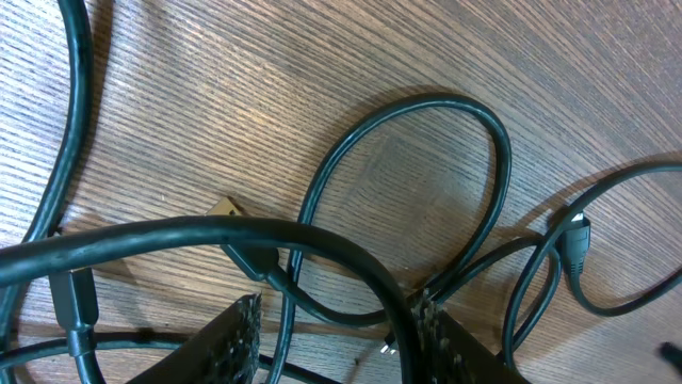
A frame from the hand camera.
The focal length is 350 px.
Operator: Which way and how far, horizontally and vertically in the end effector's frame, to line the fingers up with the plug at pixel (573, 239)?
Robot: 131 millimetres right; 36 millimetres down
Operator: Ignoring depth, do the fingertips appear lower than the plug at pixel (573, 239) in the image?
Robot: Yes
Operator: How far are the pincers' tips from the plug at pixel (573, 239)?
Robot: About 163 millimetres
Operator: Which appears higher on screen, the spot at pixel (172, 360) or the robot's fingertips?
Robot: The robot's fingertips
